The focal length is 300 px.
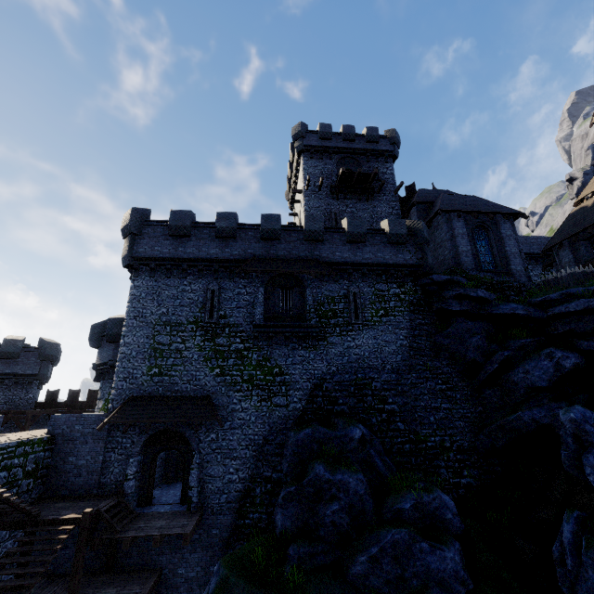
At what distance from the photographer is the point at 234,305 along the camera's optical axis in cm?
1902

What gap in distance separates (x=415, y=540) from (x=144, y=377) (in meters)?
15.2

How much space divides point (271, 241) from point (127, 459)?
593 inches

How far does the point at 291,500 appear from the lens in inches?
514

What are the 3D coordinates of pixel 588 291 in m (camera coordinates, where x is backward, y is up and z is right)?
(-16.94, 0.29, 16.65)

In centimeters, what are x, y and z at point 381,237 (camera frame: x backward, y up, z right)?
(-2136, 431, 611)

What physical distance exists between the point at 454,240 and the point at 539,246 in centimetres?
2476

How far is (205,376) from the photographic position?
1744 centimetres

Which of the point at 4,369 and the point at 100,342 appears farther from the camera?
the point at 4,369

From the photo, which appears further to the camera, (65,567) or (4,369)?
(4,369)

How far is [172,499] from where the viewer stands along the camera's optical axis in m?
16.8

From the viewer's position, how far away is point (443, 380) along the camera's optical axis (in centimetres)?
1825

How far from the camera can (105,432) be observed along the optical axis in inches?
626

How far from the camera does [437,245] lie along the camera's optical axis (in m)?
23.4

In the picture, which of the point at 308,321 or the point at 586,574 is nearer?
the point at 586,574

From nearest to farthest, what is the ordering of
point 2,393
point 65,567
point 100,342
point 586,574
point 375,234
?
1. point 586,574
2. point 65,567
3. point 375,234
4. point 100,342
5. point 2,393

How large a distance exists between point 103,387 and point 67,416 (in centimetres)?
668

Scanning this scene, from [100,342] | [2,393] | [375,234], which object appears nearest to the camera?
[375,234]

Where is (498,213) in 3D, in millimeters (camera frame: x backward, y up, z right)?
(-23125, 6468, 15718)

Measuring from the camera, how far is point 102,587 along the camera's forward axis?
1287 centimetres

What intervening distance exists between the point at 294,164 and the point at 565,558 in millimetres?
34362

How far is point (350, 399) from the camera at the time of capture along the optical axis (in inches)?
683

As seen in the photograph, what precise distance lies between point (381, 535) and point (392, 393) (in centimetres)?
752
